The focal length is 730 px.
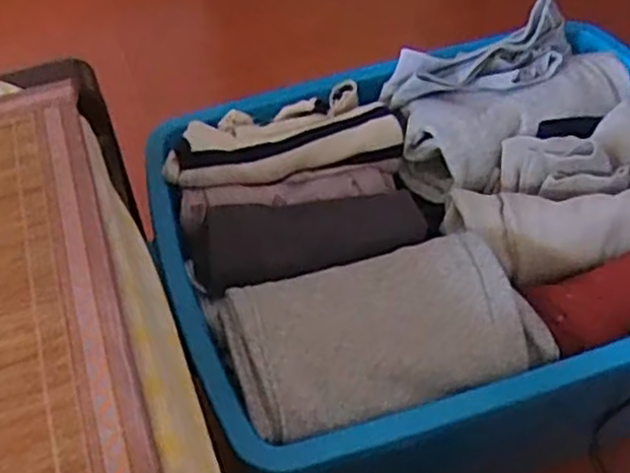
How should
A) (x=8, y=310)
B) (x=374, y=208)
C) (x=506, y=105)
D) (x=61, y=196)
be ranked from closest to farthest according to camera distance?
(x=8, y=310)
(x=61, y=196)
(x=374, y=208)
(x=506, y=105)

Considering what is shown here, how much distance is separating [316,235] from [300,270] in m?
0.047

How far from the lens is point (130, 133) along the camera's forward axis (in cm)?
176.0

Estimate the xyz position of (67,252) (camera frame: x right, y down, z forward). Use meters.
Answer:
(-0.170, 0.011, 0.498)

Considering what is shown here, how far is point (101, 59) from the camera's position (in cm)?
168.5

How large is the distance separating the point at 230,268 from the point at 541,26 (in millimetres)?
494

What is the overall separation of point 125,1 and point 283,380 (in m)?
1.311

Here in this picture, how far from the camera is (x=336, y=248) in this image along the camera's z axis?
0.695m

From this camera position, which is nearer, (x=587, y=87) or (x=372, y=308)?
(x=372, y=308)

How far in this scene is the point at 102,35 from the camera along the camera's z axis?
1.662 meters

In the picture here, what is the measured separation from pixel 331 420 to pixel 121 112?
131.4cm

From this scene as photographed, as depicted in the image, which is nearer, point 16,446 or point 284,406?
point 16,446

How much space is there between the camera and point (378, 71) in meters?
0.858

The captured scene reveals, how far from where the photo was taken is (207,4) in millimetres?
1798

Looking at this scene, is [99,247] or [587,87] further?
[587,87]

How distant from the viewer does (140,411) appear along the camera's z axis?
0.432m

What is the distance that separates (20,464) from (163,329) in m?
0.150

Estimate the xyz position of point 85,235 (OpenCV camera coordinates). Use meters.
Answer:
(-0.160, 0.000, 0.507)

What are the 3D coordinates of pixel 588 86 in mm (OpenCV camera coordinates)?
(314, -171, 842)

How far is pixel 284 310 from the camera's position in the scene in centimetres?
60.7

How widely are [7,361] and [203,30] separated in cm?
154.1

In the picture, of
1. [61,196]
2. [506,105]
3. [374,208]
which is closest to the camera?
[61,196]

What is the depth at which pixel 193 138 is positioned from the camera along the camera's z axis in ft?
2.419
